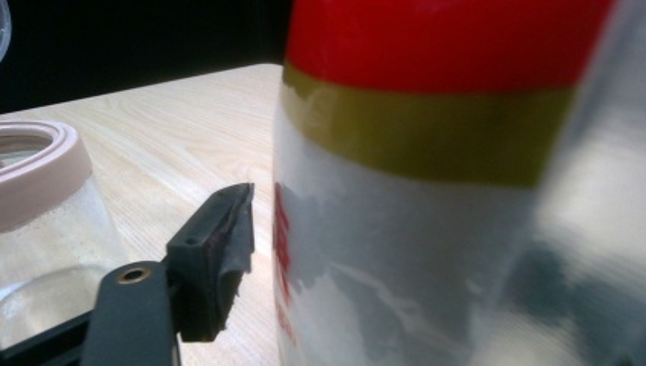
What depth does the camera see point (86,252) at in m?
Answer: It's roughly 0.146 m from the lens.
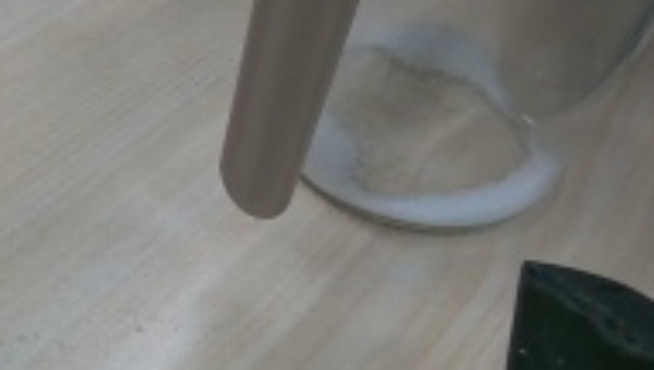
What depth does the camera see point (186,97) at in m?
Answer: It's roughly 0.208 m from the lens.
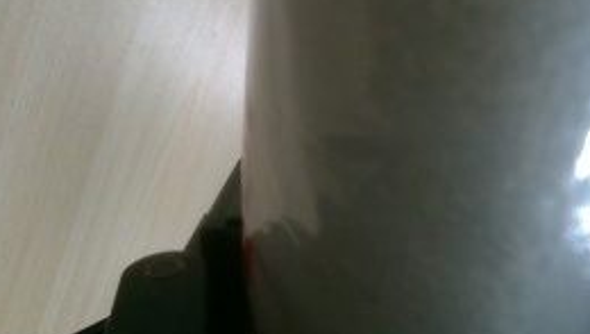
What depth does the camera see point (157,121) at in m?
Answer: It's roughly 0.274 m from the lens.
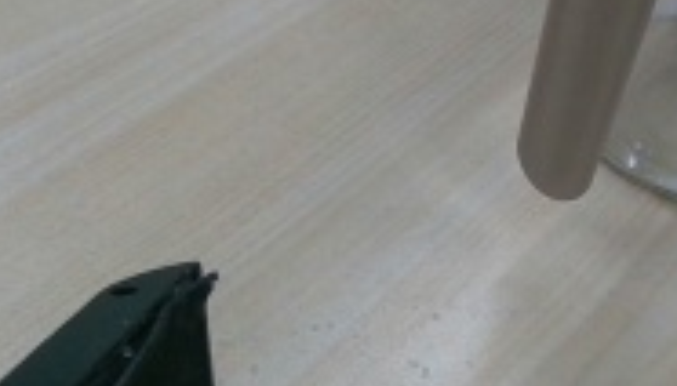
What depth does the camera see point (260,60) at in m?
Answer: It's roughly 0.219 m from the lens.
